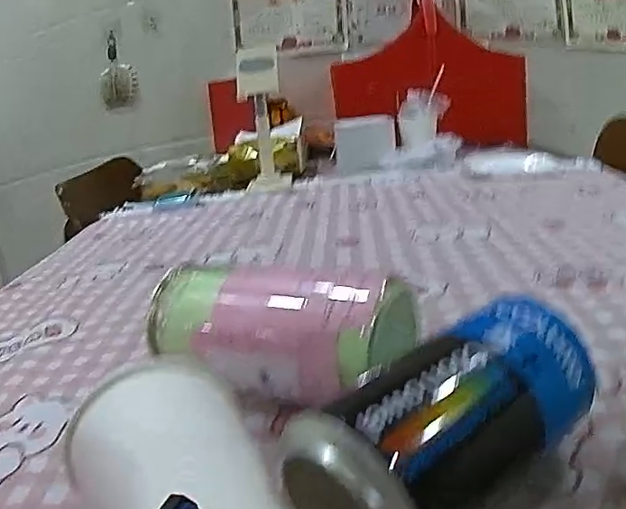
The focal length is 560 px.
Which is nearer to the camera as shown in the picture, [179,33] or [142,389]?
[142,389]

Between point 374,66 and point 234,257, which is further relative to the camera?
point 374,66

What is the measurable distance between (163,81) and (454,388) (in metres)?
1.360

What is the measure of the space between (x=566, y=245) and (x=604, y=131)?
0.704 m

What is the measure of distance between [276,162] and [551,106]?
2.568ft

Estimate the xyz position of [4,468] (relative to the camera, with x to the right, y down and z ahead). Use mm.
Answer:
(-178, 107, 260)

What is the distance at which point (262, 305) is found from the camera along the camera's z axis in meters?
0.262

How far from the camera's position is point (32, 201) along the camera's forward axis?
4.798 ft

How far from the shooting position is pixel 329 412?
0.158 m

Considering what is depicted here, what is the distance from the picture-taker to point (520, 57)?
3.594ft

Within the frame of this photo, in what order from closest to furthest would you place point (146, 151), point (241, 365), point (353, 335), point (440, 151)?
point (353, 335)
point (241, 365)
point (440, 151)
point (146, 151)

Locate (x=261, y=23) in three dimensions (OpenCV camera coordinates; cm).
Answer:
(-14.7, -57.4, 130.1)

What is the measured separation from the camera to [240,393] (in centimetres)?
29.3

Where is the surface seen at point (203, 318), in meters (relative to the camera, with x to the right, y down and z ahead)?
(-0.055, 0.030, 0.276)

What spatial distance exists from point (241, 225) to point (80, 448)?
52.2 centimetres

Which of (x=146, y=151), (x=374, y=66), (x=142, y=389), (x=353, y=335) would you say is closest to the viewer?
(x=142, y=389)

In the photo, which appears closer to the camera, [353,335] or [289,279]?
[353,335]

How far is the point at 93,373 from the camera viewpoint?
356mm

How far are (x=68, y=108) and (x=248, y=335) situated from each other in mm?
1372

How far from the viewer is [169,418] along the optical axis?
0.169m

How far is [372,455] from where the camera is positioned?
14.1 centimetres

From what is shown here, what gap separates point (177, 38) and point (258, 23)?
208 millimetres

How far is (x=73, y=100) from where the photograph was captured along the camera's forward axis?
1376 mm
